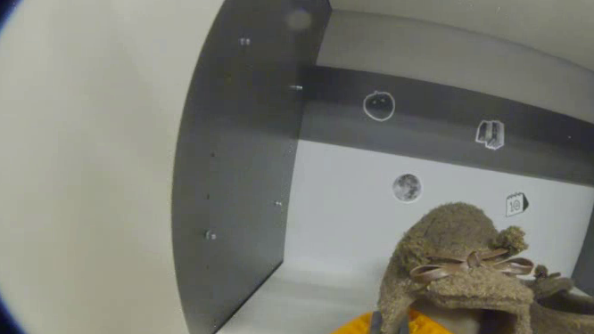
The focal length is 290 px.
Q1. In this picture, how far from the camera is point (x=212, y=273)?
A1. Roughly 0.228 meters.

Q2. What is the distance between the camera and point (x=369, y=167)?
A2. Roughly 0.401 meters.

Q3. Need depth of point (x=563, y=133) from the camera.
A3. Roughly 0.302 meters.

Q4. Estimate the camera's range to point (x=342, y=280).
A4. Roughly 0.393 meters.

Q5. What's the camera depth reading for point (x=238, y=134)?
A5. Roughly 0.239 meters.

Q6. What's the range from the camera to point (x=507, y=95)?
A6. Roughly 0.330 meters.

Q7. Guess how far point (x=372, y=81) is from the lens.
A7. Roughly 0.387 meters.

